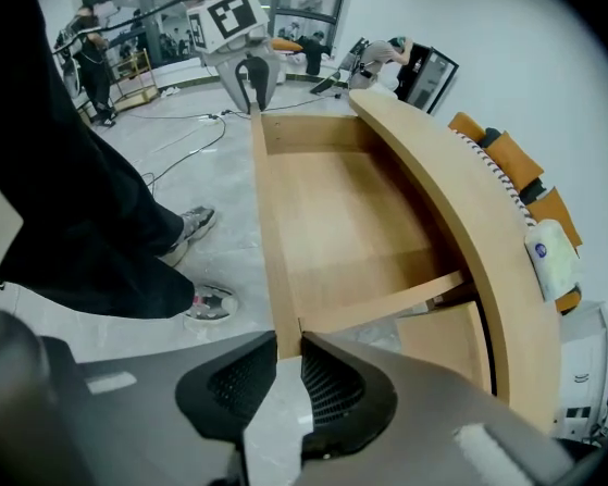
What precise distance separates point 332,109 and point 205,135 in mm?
1213

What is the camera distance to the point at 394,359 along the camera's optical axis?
0.063 meters

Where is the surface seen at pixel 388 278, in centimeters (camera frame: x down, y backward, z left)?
(4.4, -19.2, -10.6)

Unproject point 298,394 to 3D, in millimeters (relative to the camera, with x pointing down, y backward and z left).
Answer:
(434, -366, 8)

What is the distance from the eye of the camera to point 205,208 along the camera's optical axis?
57.7 cm

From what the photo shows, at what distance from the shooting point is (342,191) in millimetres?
251

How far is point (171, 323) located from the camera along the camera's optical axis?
1.294 feet

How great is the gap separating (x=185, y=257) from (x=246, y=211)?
28.7 cm

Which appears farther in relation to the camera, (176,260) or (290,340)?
(176,260)

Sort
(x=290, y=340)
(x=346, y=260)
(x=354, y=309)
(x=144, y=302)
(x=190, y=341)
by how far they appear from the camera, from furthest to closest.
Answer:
(x=190, y=341), (x=144, y=302), (x=346, y=260), (x=354, y=309), (x=290, y=340)

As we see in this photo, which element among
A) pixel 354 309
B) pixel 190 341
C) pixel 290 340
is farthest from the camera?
pixel 190 341

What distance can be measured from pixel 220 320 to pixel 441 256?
1.717 ft

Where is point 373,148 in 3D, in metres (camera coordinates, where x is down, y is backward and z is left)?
(-0.206, -0.321, -0.153)

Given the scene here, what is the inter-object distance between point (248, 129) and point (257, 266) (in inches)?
36.57

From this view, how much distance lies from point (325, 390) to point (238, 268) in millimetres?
498

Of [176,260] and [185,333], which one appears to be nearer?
[185,333]

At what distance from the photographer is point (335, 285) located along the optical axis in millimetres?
181

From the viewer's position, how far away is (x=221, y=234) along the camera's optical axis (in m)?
0.559

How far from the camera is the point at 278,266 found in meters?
0.117

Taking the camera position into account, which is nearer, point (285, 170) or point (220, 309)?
point (285, 170)

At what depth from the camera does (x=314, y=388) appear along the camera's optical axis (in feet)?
0.266

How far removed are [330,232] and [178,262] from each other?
546 millimetres

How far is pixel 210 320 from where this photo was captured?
38.9 centimetres
